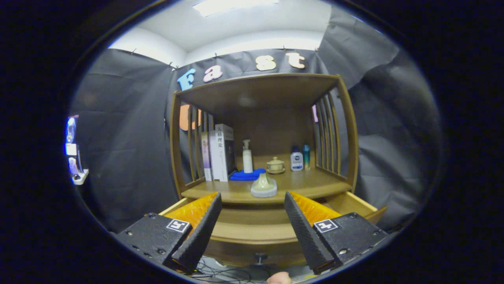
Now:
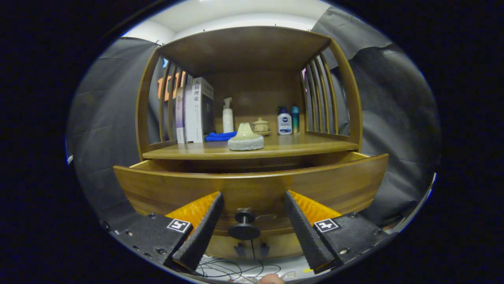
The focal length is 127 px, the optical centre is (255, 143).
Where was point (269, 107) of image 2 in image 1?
[283, 145]
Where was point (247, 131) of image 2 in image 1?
[265, 183]
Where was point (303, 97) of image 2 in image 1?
[313, 134]
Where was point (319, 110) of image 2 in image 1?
[326, 150]
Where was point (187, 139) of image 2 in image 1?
[214, 177]
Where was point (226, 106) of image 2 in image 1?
[246, 147]
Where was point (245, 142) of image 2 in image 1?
[263, 192]
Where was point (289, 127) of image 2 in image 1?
[300, 164]
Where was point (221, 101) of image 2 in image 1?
[241, 141]
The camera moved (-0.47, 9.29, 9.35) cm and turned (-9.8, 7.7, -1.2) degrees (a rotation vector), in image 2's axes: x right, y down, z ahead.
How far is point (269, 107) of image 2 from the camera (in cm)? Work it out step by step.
Same point in image 1: (283, 145)
Lens distortion: too large to triangulate
Depth ~ 55.0 cm
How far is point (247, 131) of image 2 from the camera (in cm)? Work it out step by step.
Same point in image 1: (265, 183)
Lens distortion: too large to triangulate
Depth ~ 24.9 cm
